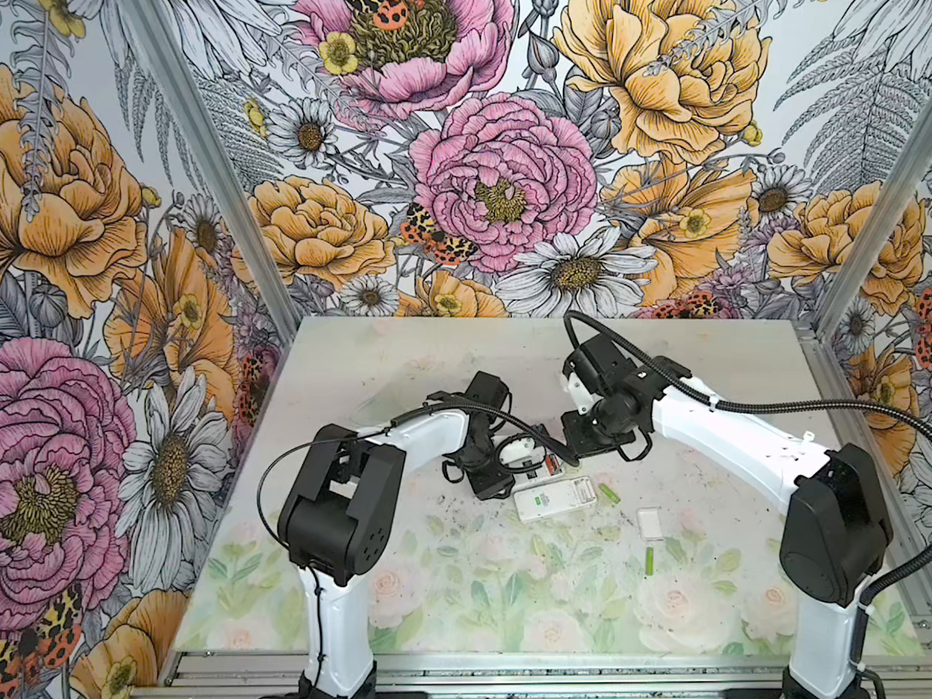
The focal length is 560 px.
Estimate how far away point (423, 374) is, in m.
1.151
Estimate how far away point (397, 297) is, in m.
1.224
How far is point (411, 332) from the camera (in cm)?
124.8
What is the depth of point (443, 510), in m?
0.961
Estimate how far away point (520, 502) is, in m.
0.951
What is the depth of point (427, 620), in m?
0.846
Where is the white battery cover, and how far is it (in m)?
(649, 525), 0.942 m
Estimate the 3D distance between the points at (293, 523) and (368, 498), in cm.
7.7
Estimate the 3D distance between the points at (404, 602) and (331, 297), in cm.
68.0
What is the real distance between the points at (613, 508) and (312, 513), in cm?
55.5
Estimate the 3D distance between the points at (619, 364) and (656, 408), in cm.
10.9
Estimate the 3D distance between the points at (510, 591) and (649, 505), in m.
0.281
